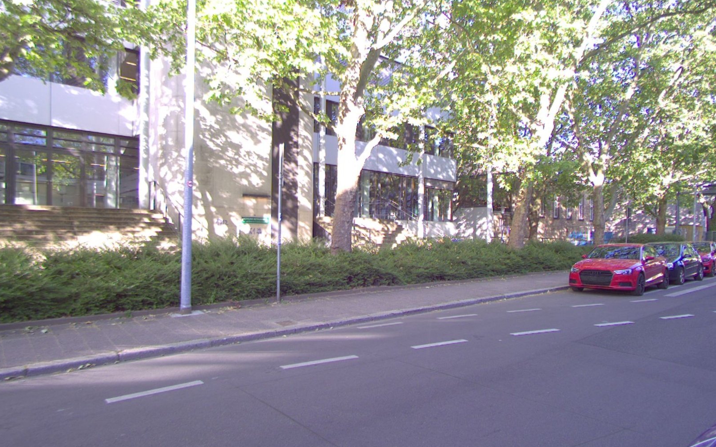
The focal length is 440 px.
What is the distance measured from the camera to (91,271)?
7572mm

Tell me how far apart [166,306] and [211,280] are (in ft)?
3.84

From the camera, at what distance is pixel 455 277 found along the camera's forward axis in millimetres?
13714

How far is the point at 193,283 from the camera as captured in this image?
8.65 metres

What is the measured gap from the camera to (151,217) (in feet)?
50.2

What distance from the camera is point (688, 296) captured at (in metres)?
11.7

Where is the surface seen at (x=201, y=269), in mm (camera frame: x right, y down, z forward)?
(-3249, 916, 9028)

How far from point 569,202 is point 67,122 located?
4605 centimetres

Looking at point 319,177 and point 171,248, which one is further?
point 319,177

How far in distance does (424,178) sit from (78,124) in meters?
22.3

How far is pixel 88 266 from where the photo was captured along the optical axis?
755cm

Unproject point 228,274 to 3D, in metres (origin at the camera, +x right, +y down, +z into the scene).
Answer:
(-2.68, 1.01, 9.01)

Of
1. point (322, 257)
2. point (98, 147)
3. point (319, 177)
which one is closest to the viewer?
point (322, 257)

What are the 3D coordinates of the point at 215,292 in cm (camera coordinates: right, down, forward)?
(-281, 131, 858)

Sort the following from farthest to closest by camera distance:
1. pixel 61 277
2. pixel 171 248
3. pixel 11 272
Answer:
pixel 171 248 > pixel 61 277 > pixel 11 272

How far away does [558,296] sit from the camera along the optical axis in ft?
38.0

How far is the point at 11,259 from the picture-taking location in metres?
7.08

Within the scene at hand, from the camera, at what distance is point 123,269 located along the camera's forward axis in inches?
328

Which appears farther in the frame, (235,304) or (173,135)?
(173,135)

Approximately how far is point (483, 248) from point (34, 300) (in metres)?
13.6

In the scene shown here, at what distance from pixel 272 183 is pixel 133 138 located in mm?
6814

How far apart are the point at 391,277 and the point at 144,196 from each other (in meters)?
9.95

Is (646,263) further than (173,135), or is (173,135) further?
(173,135)
